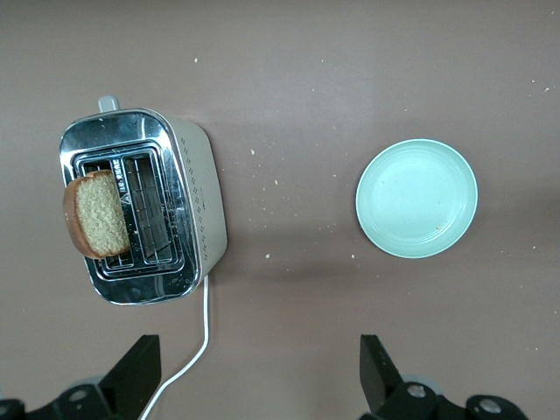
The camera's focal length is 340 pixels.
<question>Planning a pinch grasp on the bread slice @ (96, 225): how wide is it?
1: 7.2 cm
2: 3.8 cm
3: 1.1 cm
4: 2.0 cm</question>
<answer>1</answer>
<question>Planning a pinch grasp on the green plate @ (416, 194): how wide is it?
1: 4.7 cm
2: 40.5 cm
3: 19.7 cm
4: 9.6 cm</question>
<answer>3</answer>
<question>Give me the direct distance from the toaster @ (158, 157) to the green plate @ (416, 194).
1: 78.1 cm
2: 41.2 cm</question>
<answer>2</answer>
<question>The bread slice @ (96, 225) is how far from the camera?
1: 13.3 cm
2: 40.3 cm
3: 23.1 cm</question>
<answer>2</answer>
